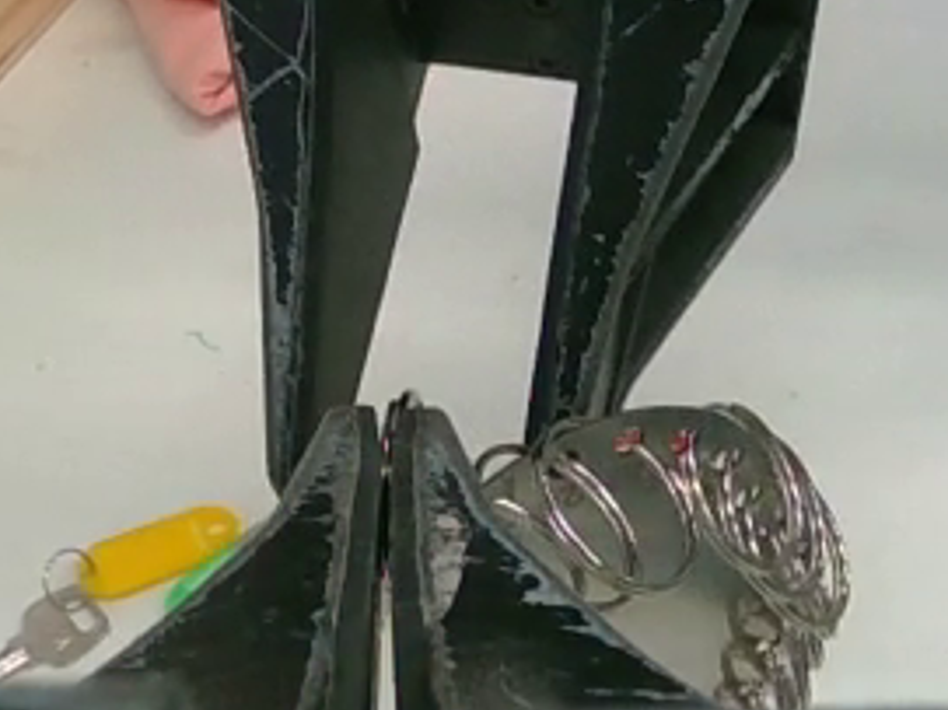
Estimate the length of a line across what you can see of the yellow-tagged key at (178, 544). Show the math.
Real span ≈ 4.8 cm
Edges: (82, 581), (240, 522)
Span in pixels = sqrt((240 - 82)^2 + (581 - 522)^2) = 169 px
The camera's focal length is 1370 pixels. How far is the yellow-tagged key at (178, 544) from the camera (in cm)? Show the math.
Depth = focal length * real span / span in pixels = 1370 * 4.8 / 169 = 38.9 cm
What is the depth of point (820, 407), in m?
0.413
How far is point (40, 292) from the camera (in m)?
0.515
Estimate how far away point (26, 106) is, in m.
0.631
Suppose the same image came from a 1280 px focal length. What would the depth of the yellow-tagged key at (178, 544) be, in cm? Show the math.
Depth = focal length * real span / span in pixels = 1280 * 4.8 / 169 = 36.4 cm
